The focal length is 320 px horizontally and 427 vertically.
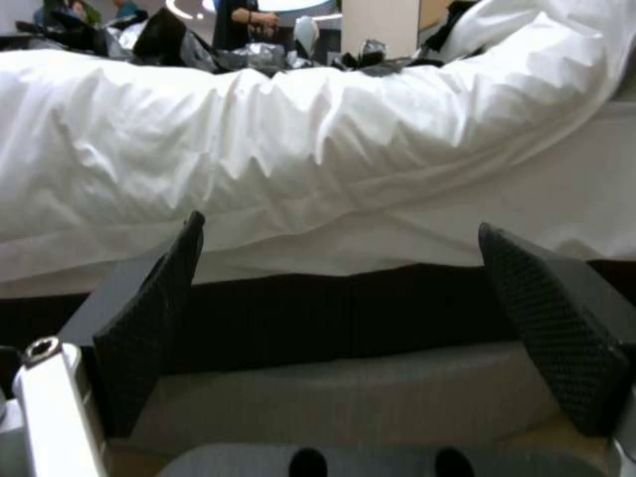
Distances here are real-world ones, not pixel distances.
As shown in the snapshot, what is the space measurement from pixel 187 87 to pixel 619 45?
659 mm

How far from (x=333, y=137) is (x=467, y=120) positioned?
191 millimetres

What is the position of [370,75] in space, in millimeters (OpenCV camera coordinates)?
(71, -169, 440)

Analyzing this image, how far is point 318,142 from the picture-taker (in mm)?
388

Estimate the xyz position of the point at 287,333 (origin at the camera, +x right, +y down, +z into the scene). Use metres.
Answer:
(-0.048, 0.113, 0.514)

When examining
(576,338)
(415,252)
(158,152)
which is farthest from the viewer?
(415,252)

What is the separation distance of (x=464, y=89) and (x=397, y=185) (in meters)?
0.14

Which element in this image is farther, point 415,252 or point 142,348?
point 415,252

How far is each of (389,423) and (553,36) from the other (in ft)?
1.80

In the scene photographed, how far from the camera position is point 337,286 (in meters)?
0.51

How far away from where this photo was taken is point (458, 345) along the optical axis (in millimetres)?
577

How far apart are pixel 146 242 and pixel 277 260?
164 mm

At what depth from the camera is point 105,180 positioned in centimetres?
37.9

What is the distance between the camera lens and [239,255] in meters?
0.44

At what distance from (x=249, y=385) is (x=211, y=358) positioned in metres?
0.07

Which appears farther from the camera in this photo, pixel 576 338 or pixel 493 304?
pixel 493 304

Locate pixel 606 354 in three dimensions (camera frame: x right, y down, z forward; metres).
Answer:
(0.062, 0.019, 0.068)

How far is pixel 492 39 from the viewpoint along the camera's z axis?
651mm

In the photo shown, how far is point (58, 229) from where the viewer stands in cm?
38.5

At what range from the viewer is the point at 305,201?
0.40m

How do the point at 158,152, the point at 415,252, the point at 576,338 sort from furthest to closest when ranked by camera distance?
1. the point at 415,252
2. the point at 158,152
3. the point at 576,338

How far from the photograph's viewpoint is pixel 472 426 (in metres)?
0.60

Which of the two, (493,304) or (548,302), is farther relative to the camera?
(493,304)
